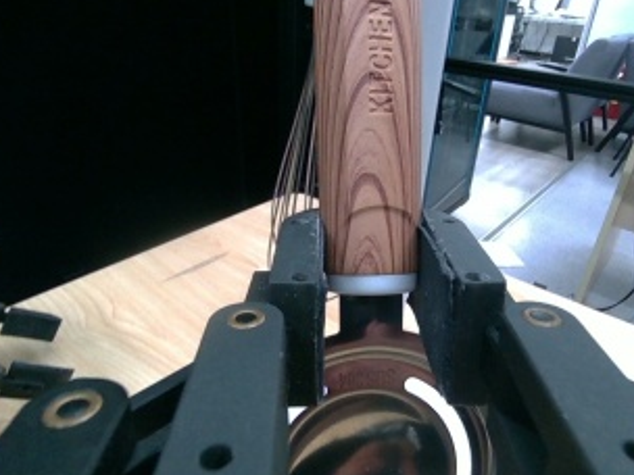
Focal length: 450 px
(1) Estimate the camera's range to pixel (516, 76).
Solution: It's about 104.1 cm away.
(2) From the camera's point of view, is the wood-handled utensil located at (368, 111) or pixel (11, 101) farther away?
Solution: The farther one is pixel (11, 101).
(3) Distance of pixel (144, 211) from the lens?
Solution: The depth is 136.4 cm.
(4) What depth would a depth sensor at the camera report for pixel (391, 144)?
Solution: 9.4 cm, roughly.
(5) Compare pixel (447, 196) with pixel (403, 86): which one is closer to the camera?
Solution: Pixel (403, 86) is closer to the camera.
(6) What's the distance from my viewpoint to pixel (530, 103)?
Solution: Roughly 301.8 cm.
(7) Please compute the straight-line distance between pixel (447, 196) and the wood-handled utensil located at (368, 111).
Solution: That's roughly 204.9 cm.
